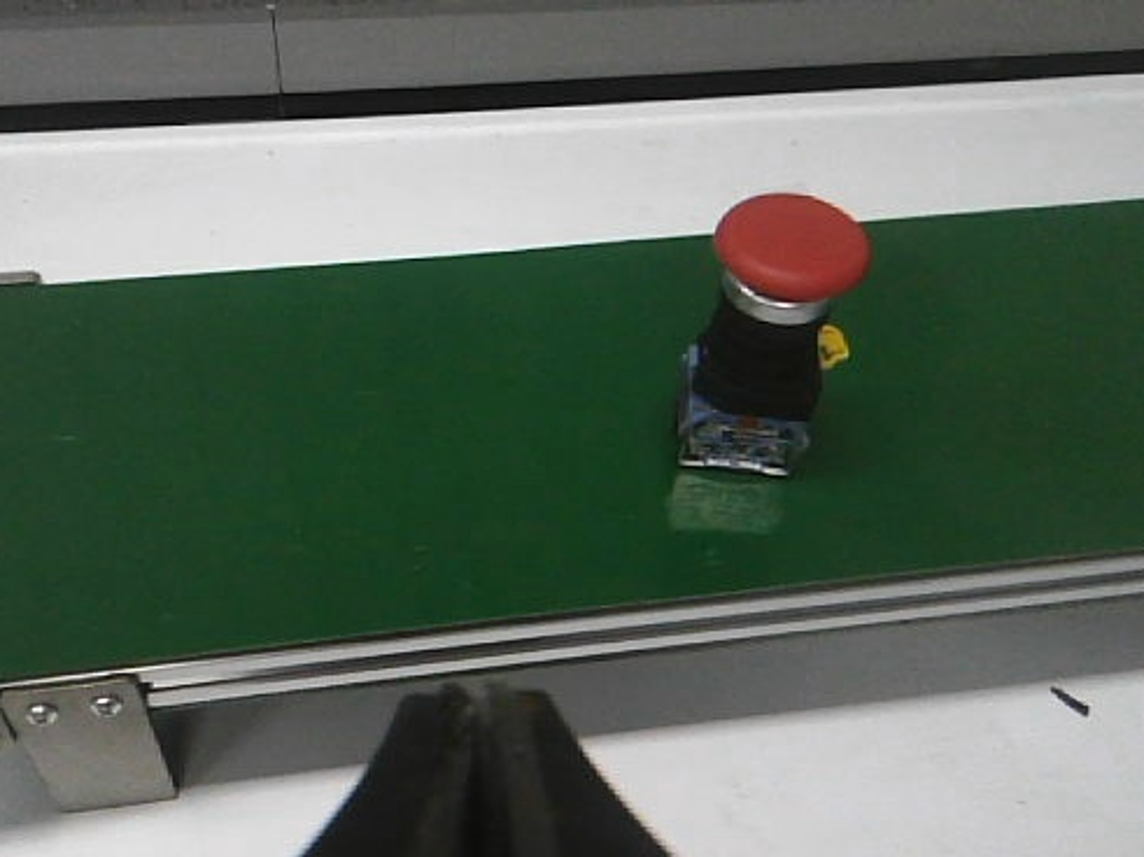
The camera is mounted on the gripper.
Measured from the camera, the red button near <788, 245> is 295 mm away.
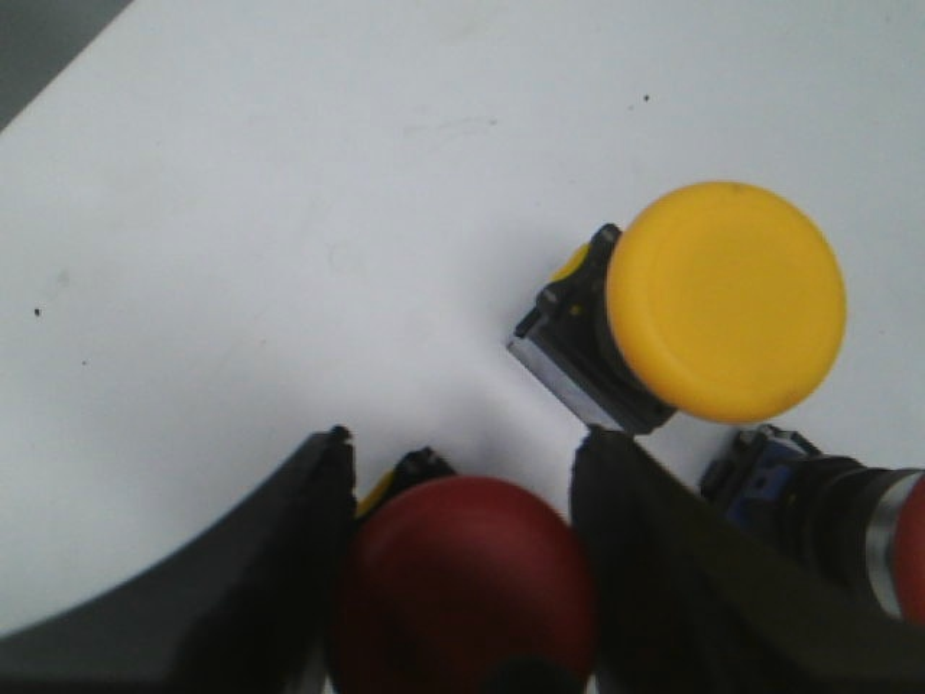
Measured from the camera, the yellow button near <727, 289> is 112 mm away.
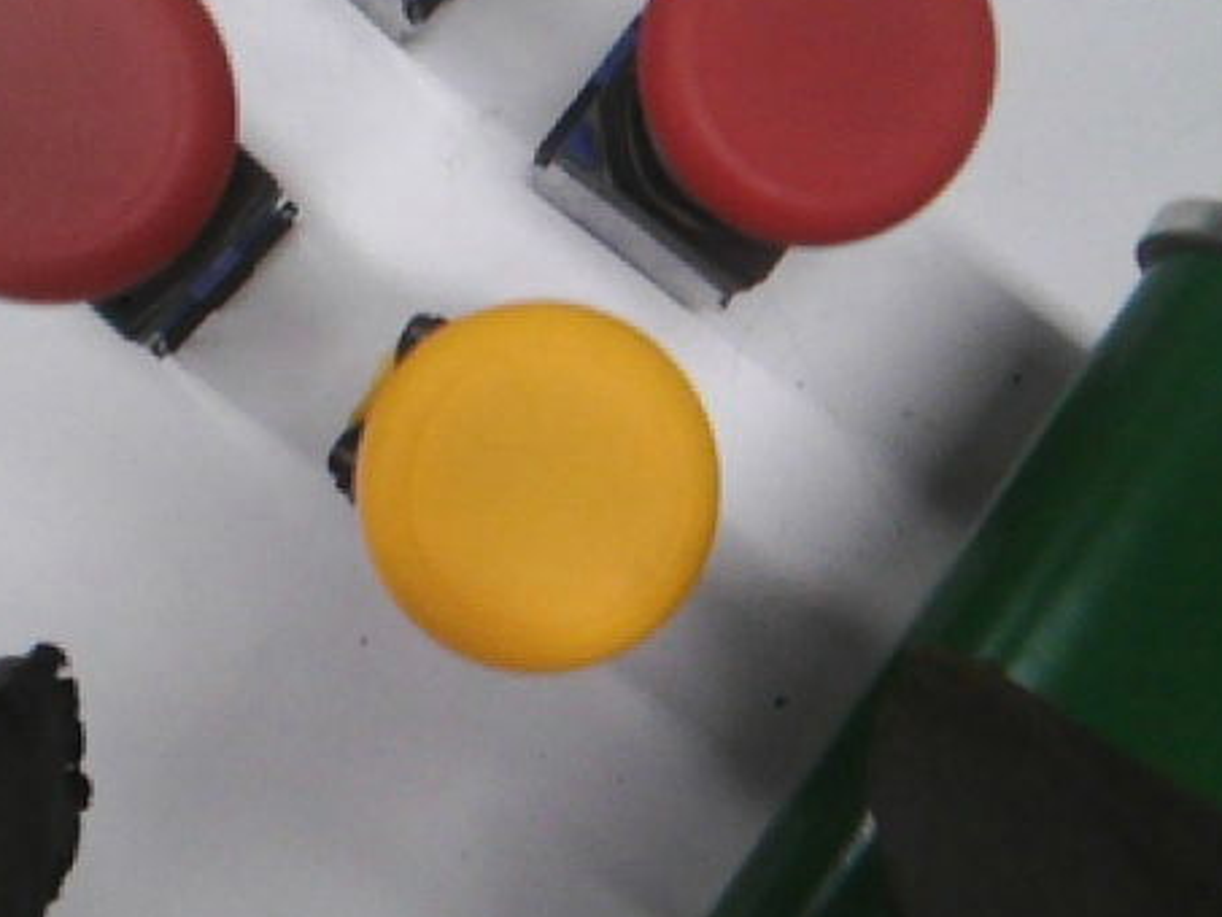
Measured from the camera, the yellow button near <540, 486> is 140 mm away.
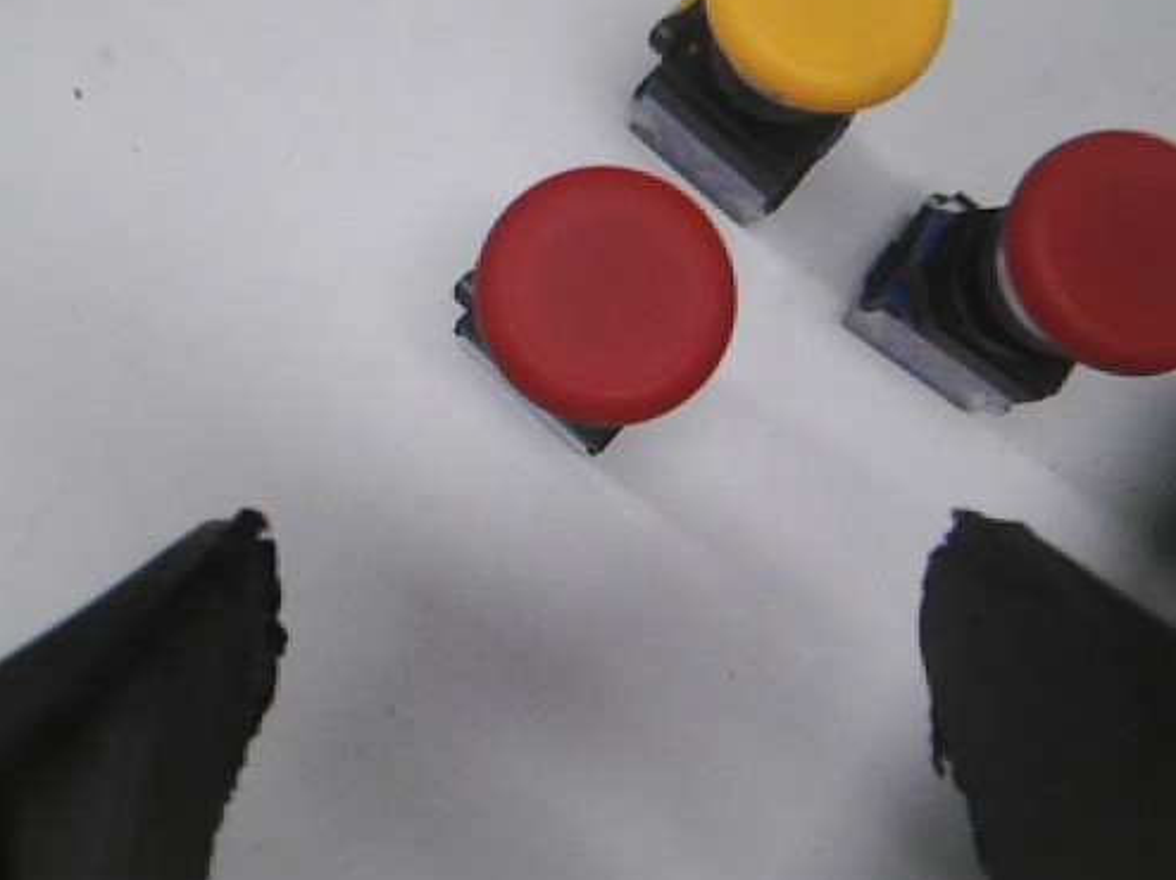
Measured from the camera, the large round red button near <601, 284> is 168 mm away.
